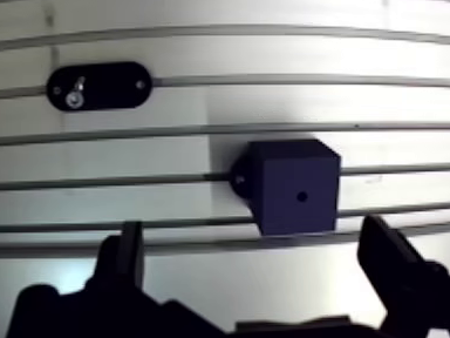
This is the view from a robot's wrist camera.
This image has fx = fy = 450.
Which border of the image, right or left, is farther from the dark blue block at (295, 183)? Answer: left
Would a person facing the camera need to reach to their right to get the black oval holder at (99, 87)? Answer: yes
